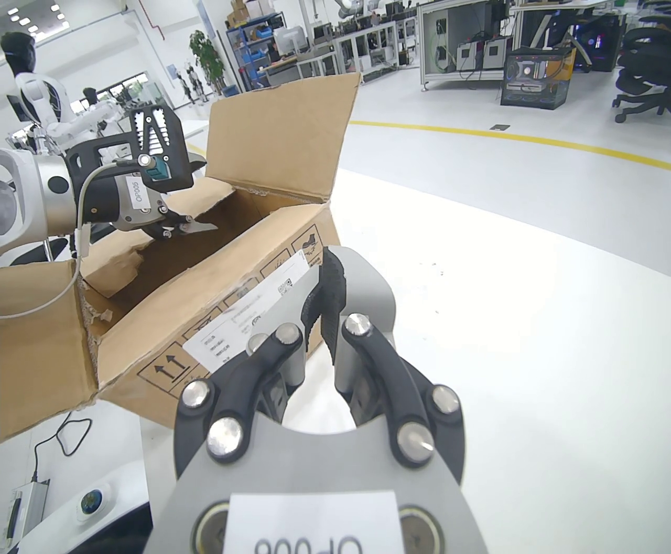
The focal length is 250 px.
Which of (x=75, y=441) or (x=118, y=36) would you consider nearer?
(x=75, y=441)

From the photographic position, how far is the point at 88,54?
4.70 metres

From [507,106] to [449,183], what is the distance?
1419 mm

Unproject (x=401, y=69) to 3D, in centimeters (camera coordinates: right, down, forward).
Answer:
(140.3, -355.3, 416.8)

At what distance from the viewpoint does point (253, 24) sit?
476.5 centimetres

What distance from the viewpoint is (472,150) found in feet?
5.72

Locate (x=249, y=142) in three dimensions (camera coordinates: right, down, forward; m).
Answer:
(-0.090, -0.159, 0.305)

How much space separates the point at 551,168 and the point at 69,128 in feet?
9.54

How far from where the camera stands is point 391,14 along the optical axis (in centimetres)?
403.7

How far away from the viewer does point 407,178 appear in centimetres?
171.4

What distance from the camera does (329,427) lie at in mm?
254

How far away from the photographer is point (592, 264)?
0.29 meters

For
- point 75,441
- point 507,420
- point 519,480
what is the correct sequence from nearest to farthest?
point 519,480 < point 507,420 < point 75,441

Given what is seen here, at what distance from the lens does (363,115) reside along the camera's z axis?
9.701ft

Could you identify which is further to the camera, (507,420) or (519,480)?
(507,420)

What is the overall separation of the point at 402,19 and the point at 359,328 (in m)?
6.18

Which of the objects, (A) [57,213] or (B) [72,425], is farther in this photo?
(B) [72,425]

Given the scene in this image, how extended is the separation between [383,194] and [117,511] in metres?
0.84

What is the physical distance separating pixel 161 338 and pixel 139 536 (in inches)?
22.28

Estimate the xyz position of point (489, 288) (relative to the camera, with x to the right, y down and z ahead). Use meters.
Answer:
(0.211, 0.020, 0.308)

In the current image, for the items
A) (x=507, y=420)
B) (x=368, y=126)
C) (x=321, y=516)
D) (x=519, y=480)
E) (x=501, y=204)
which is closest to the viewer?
(x=321, y=516)

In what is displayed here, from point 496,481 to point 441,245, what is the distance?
0.29 meters

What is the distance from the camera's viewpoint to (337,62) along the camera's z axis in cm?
415.4
